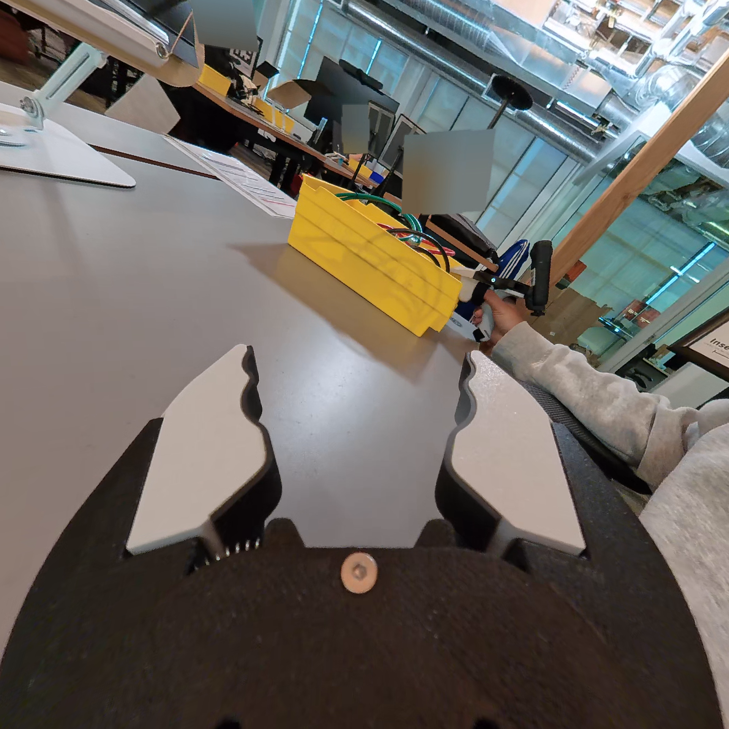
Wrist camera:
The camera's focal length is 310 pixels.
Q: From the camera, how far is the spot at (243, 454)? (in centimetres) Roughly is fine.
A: Somewhere near 8 cm.
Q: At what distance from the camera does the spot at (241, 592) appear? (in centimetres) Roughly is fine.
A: 5 cm, roughly.
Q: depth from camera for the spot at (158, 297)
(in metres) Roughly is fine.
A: It's about 0.25 m away.
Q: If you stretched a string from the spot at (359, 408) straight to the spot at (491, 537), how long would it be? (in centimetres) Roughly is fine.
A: Looks like 21 cm.
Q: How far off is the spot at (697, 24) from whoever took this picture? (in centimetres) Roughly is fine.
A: It's roughly 206 cm from the lens.
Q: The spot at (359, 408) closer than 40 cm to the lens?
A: Yes
